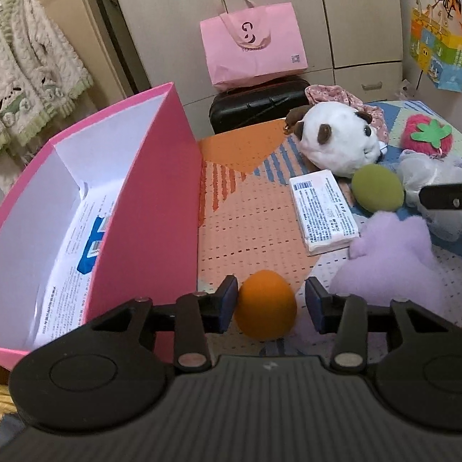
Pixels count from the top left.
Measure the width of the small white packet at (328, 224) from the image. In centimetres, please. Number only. 4.2
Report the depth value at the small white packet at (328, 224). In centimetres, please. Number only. 19.8
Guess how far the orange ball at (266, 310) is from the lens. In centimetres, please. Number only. 14.9
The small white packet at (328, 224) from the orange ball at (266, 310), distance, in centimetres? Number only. 8.3
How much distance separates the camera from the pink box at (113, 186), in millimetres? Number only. 334
